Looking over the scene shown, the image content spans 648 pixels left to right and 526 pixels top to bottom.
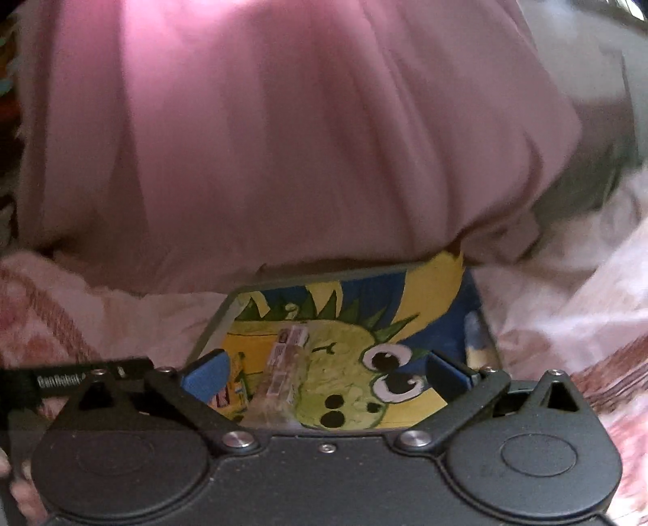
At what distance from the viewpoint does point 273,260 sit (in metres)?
0.55

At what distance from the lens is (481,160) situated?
367 mm

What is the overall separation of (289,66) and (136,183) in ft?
1.45

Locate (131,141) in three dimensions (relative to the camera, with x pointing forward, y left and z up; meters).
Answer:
(0.518, 0.436, 0.306)

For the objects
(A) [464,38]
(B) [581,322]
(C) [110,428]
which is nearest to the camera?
(C) [110,428]

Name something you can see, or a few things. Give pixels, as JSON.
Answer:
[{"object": "clear-wrapped snack", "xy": [284, 364]}, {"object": "yellow bar", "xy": [235, 384]}]

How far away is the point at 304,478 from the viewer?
0.05 meters

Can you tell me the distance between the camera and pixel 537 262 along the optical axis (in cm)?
37.9

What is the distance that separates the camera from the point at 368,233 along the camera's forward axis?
496 millimetres

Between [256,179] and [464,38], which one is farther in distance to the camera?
[256,179]

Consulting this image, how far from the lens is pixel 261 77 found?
47.0cm

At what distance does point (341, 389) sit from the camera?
0.30m

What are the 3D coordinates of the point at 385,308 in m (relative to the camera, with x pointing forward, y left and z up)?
(0.399, -0.078, -0.038)

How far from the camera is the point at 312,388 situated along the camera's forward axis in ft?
1.01

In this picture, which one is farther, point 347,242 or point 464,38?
point 347,242

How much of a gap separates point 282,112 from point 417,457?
0.57m

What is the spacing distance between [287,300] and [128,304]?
0.35 meters

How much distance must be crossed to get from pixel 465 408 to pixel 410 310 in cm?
32.4
